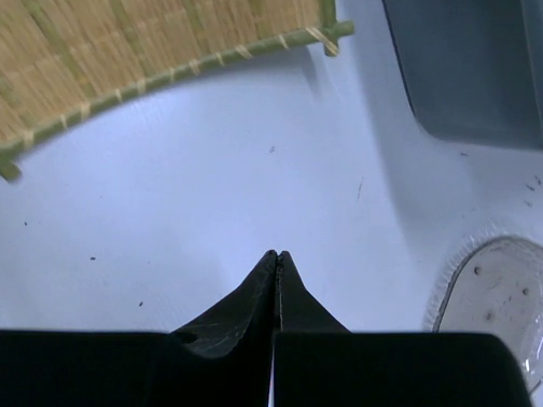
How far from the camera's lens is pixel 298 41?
26.4 cm

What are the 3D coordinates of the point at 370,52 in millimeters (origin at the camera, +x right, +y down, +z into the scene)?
(69, -106, 292)

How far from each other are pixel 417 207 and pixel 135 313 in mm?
213

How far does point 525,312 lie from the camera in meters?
0.367

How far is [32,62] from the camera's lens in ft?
0.760

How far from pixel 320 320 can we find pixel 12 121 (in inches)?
8.63

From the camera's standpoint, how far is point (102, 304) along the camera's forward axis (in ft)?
0.845

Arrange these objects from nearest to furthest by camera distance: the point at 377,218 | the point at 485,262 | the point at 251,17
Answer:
the point at 251,17 → the point at 377,218 → the point at 485,262

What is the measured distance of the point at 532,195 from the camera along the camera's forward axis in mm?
355

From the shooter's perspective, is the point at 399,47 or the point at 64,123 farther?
the point at 399,47

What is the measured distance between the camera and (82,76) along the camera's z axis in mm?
239

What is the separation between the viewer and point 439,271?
1.089ft

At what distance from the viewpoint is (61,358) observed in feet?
0.110

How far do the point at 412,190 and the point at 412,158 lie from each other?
0.024 metres

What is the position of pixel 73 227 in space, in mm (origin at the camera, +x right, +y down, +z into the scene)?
(-113, 14, 248)

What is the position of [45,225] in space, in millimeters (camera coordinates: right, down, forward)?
(-127, 12, 244)

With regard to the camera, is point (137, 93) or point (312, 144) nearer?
point (137, 93)

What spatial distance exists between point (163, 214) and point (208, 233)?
0.030 m

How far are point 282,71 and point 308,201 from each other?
88mm

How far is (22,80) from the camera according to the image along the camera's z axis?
231mm

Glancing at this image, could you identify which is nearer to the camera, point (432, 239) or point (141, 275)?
point (141, 275)

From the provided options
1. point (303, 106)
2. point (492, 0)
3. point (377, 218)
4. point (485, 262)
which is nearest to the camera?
point (492, 0)

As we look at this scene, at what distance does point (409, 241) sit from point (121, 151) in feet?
0.703
